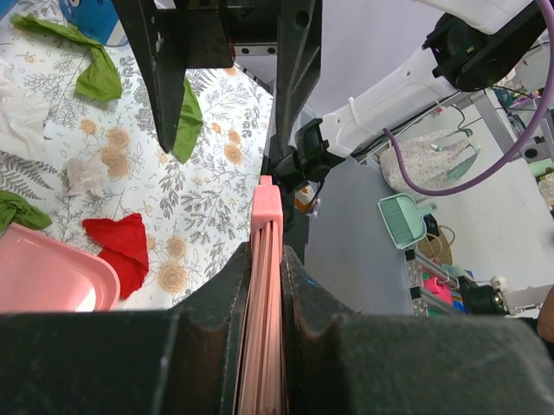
[INFO] measured depth of the brush at x=265, y=285: 10 cm
[INFO] the spot at x=250, y=337 camera depth: 8 cm
[INFO] the spot at x=218, y=137 vs the spot at x=462, y=237 farther: the spot at x=462, y=237
[INFO] camera depth of the spot at x=220, y=21: 22 cm
